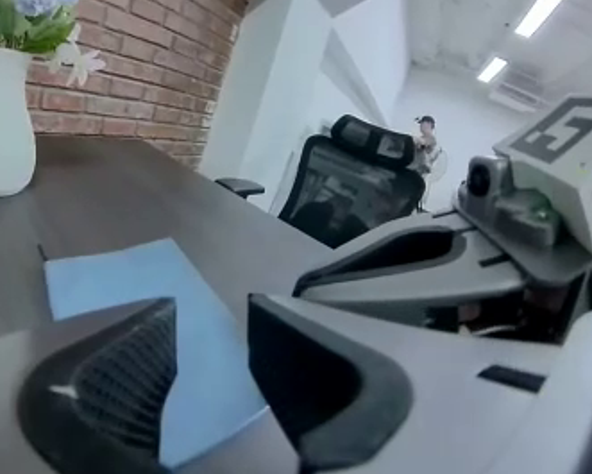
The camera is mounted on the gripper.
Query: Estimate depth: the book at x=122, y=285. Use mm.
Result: 239mm.
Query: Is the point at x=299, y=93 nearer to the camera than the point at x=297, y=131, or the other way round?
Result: The point at x=299, y=93.
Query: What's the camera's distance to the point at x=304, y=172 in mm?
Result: 1196mm.
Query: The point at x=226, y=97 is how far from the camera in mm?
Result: 942mm.
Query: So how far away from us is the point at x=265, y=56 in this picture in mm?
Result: 852mm.
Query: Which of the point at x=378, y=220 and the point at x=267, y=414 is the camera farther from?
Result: The point at x=378, y=220.
